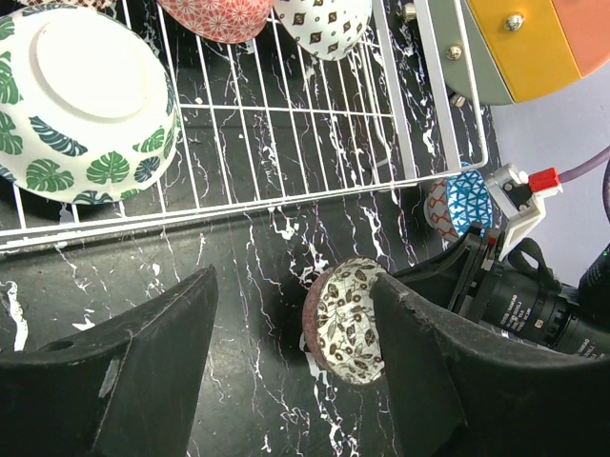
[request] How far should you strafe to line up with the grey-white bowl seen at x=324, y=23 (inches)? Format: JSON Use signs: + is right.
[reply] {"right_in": 1}
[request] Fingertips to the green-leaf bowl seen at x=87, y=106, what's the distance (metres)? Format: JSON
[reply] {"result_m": 0.13}
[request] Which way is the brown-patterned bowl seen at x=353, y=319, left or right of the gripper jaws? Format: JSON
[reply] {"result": "right"}
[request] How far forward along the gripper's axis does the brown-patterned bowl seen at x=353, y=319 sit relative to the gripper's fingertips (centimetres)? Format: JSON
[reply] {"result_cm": 10}
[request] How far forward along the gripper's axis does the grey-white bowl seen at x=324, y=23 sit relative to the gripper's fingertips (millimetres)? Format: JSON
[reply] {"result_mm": 277}
